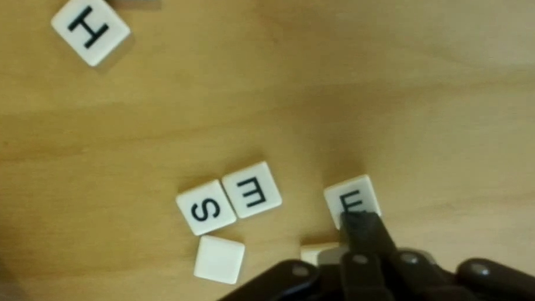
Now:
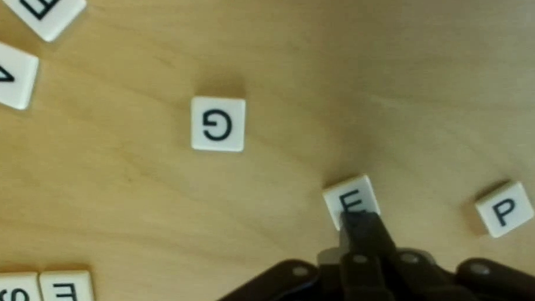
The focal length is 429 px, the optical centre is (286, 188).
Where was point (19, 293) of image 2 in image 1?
[208, 204]
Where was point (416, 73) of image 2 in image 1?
out of view
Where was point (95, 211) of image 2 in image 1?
[252, 91]
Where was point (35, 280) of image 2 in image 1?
[219, 185]
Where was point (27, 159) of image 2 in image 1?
[174, 56]
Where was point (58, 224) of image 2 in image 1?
[222, 119]
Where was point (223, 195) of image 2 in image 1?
[379, 21]
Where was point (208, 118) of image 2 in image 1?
out of view
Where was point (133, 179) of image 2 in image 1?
[280, 38]
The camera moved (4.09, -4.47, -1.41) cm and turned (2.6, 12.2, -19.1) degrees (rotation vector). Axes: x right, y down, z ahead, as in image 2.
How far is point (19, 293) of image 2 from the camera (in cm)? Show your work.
In image 1: (208, 204)
Lens distortion: small
Corrected for the turn = (208, 204) rotated by (-2.6, -12.2, 19.1) degrees = (105, 181)
Parallax in y = 181 − 293 = -112 px
Pixels from centre = 181 − 188 = -7 px
Depth = (focal length × move down − pixels from centre × move ahead) / parallax = (429 × (-4.47) − (-7) × (-1.41)) / (-112) = (-1917.63 − 9.87) / (-112) = -1927.5 / (-112) = 17.2 cm
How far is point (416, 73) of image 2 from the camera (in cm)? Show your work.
In image 1: out of view, so can't triangulate
Depth by eye ≈ 15.7 cm
